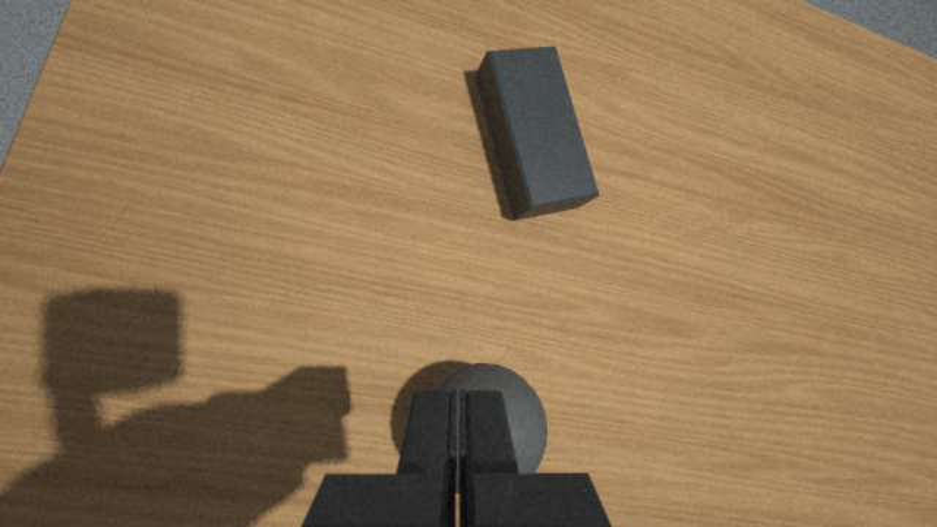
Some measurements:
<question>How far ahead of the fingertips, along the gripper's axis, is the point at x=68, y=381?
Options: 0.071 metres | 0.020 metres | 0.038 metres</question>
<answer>0.071 metres</answer>
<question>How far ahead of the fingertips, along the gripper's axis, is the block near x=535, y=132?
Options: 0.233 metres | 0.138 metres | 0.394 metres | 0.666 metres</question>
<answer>0.138 metres</answer>
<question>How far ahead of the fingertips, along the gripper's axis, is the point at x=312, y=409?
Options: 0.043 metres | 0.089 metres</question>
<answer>0.089 metres</answer>
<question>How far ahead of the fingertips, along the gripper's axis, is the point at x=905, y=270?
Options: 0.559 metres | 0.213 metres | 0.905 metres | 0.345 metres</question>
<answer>0.213 metres</answer>
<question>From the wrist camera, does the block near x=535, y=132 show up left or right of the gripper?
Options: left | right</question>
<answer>right</answer>
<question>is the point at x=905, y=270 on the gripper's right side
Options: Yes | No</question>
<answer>Yes</answer>
